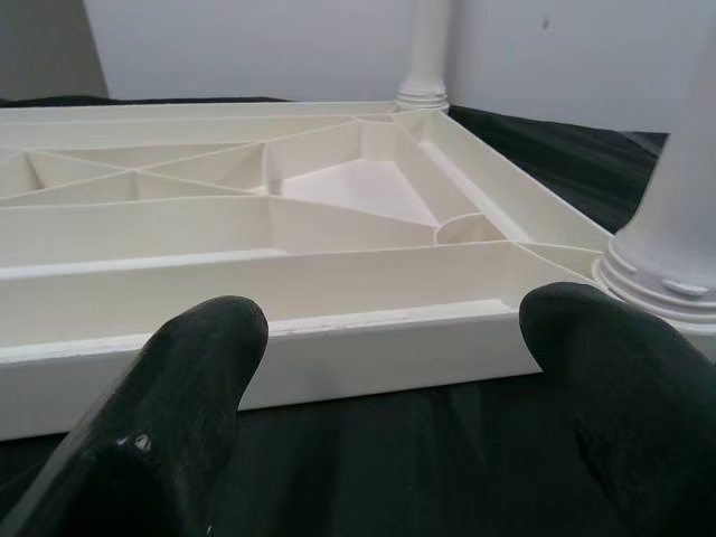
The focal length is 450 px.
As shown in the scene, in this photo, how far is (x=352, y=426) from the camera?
16.5 cm

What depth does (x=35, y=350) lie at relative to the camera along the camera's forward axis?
0.131 meters

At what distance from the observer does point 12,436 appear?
0.140 meters

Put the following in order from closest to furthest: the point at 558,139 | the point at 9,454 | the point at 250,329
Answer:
the point at 250,329, the point at 9,454, the point at 558,139

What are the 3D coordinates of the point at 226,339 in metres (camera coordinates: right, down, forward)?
(-0.023, 0.013, 0.078)

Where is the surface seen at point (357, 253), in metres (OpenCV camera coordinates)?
(0.000, -0.003, 0.179)

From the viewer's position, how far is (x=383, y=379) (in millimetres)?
173

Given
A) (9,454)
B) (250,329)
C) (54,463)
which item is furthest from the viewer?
(9,454)

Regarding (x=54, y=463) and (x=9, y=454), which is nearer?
(x=54, y=463)

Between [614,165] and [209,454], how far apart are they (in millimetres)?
408

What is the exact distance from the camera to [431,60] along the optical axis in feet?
1.474

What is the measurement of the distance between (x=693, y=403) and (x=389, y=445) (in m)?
0.115

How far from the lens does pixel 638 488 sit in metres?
0.065

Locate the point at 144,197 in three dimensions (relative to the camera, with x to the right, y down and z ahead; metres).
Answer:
(-0.135, -0.041, 0.284)

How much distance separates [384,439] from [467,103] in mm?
390

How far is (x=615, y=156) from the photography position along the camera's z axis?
397mm

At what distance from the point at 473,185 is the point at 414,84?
186 millimetres

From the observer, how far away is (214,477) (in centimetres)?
7.5

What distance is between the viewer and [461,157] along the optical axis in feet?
1.175

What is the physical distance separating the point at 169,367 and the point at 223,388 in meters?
0.012

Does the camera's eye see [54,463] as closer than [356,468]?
Yes

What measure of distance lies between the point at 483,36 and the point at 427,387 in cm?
38.5

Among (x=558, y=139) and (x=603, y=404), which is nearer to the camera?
(x=603, y=404)
